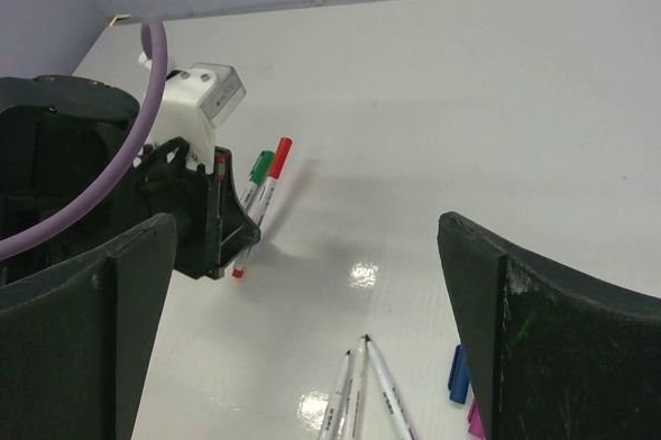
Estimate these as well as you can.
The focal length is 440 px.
Taking horizontal pixel position as a number rising toward the right, does the white pen seen at (393, 401) score higher than the red cap seen at (285, 143)? Yes
In a depth image where larger numbers mean farther from the camera, which would have the larger value, the white pen seen at (393, 401) or the red cap seen at (285, 143)? The red cap
If I tell you to grab whichever is farther right in the image, which do you take, the white pen seen at (393, 401) or the red cap seen at (285, 143)? The white pen
